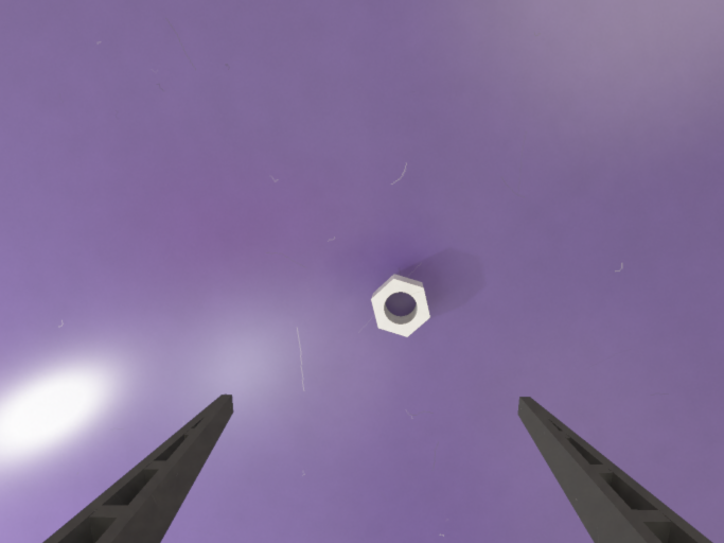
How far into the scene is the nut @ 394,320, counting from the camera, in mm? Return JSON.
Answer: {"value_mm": 226}
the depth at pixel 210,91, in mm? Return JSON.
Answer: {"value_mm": 227}
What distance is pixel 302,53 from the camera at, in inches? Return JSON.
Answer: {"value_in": 8.6}
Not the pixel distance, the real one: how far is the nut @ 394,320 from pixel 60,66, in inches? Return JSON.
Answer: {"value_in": 10.4}
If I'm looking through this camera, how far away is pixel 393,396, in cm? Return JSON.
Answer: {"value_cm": 24.8}
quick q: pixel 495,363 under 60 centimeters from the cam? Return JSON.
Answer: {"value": true}
